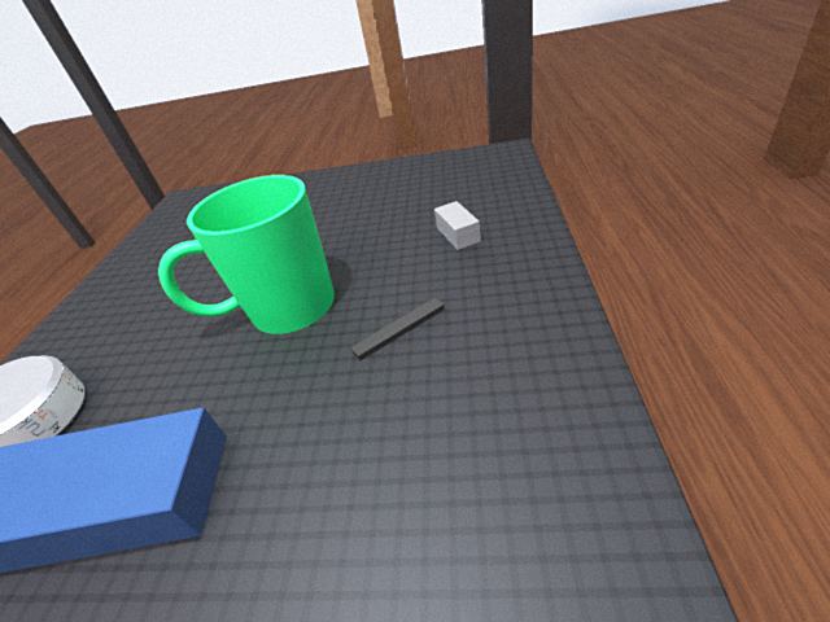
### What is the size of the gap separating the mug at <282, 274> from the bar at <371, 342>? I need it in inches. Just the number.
2.2

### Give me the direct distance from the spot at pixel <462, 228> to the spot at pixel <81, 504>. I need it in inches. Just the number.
13.4

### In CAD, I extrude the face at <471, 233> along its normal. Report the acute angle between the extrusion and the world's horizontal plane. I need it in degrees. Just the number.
0

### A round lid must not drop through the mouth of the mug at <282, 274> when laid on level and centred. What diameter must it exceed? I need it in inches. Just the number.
3.3

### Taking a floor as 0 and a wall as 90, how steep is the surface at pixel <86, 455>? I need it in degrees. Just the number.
0

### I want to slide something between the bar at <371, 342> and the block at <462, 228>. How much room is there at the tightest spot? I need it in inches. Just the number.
3.1

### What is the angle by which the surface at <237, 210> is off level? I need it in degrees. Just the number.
87

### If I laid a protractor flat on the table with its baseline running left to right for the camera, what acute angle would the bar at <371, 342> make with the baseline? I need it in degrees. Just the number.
35

